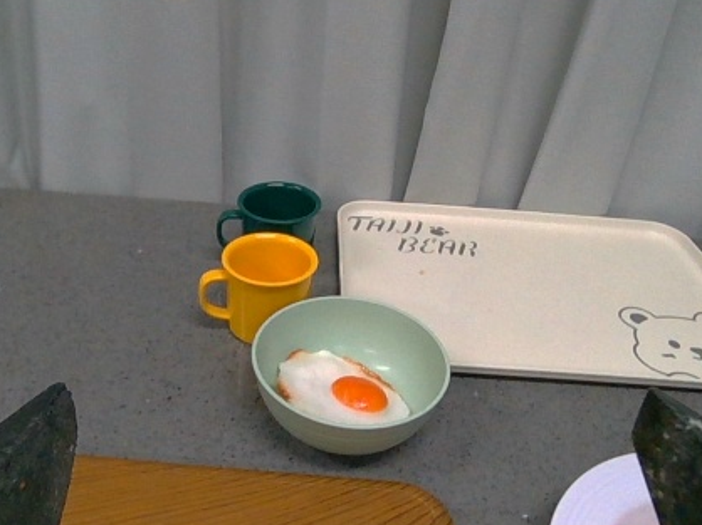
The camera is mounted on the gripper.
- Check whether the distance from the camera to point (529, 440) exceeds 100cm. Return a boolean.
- false
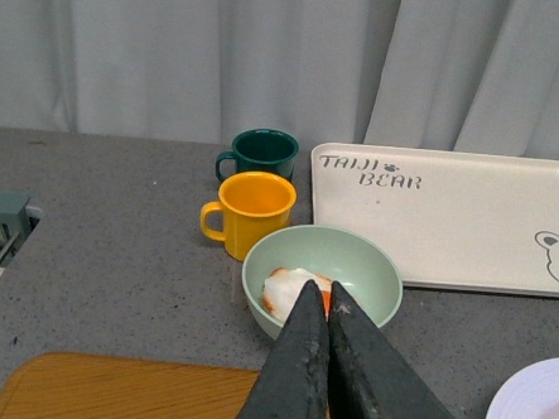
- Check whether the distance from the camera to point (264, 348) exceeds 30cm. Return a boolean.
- true
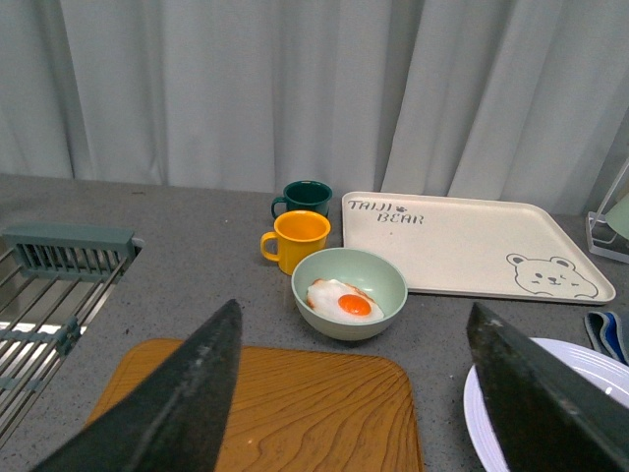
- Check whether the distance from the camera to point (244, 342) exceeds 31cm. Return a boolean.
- true
